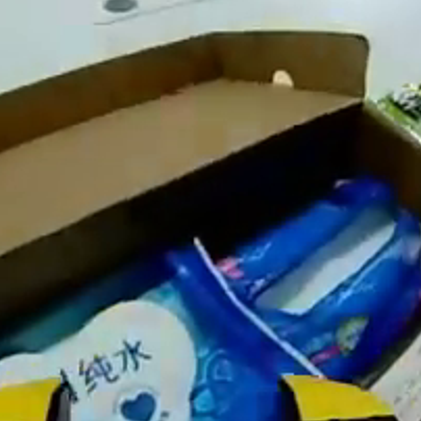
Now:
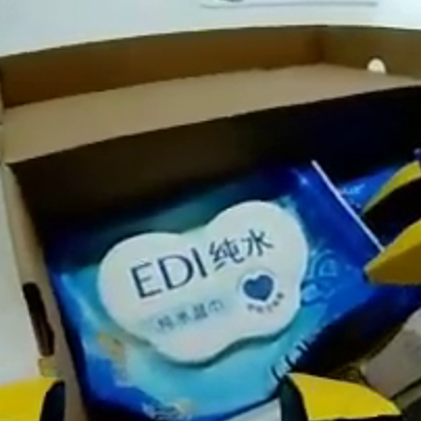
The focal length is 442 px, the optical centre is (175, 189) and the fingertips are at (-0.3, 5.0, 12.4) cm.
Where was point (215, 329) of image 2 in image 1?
out of view
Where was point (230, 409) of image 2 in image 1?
out of view
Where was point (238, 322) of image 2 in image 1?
out of view
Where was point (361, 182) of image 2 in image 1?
[268, 240]
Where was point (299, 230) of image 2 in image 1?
[182, 329]
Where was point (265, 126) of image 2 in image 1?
[136, 206]
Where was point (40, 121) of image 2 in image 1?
out of view
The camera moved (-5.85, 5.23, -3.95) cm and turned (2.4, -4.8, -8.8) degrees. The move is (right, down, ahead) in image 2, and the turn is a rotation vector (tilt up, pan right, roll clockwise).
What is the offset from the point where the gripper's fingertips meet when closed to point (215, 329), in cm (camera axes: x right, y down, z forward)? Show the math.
Match in image 1: out of view, so can't triangulate
Estimated depth ≈ 20.5 cm
Right of the camera ≈ 2.0 cm
Down from the camera ≈ 6.8 cm
From the fingertips = (right, down, depth) - fingertips = (2.0, 6.8, 20.5) - (-0.3, 5.0, 12.4) = (2.3, 1.8, 8.1) cm
Would closing now pinch that exact spot? no
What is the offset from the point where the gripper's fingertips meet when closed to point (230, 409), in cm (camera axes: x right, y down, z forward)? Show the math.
Match in image 1: out of view, so can't triangulate
Estimated depth ≈ 18.6 cm
Right of the camera ≈ 2.6 cm
Down from the camera ≈ 10.2 cm
From the fingertips = (right, down, depth) - fingertips = (2.6, 10.2, 18.6) - (-0.3, 5.0, 12.4) = (2.9, 5.2, 6.2) cm
Would closing now pinch that exact spot? no
